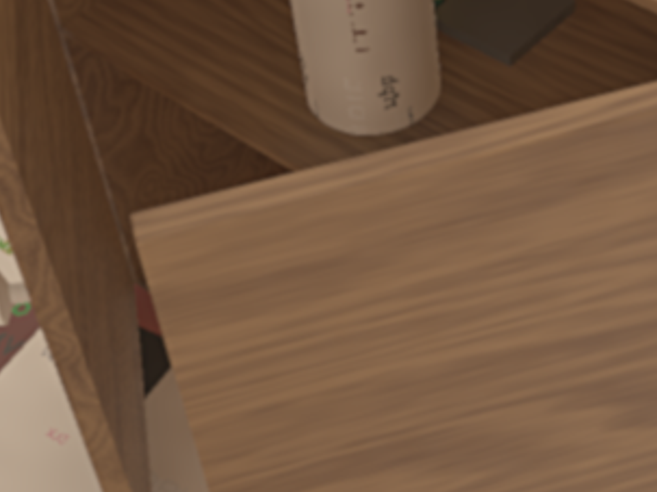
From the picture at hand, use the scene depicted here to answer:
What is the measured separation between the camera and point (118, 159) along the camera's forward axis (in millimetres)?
1024

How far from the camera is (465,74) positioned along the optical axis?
2.881ft

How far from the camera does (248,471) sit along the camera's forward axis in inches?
24.96

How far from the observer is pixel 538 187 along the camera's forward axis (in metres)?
0.56
